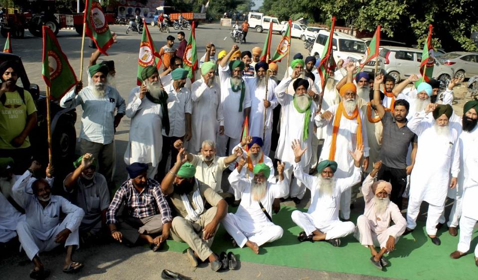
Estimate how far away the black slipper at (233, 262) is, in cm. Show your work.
Edge pixels: (231, 251), (233, 270)
Real size across the line of sight ≈ 18.7 cm
Size in the image = sqrt((233 - 231)^2 + (270 - 251)^2) = 19 px
Focal length ≈ 440 px
Depth = focal length * real size / size in the image = 440 * 18.7 / 19 = 433.1 cm
